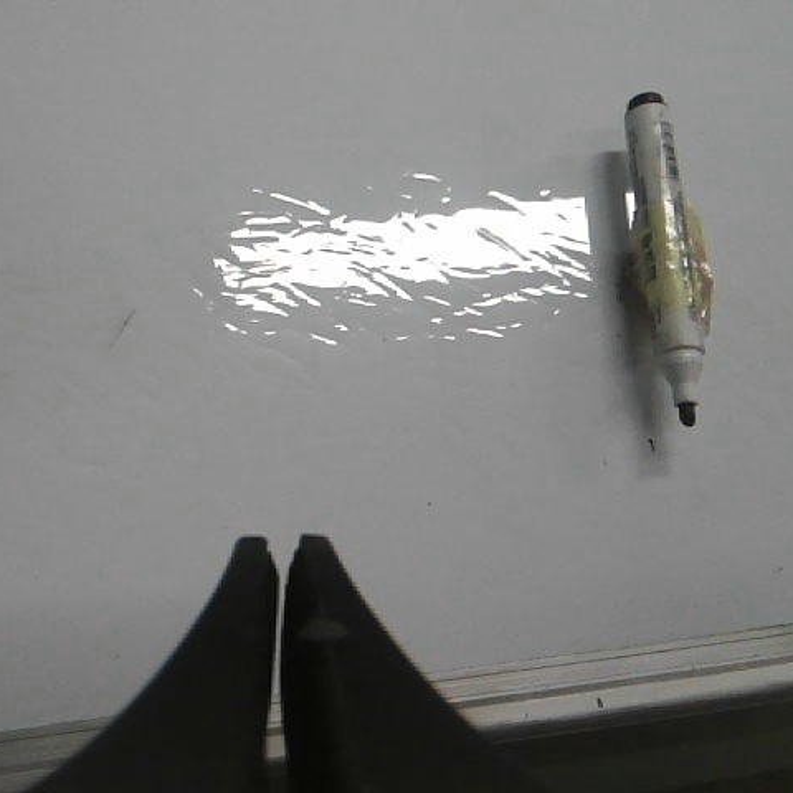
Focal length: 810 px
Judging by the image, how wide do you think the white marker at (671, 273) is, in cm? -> 2.5 cm.
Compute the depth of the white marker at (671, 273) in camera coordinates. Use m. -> 0.283 m.
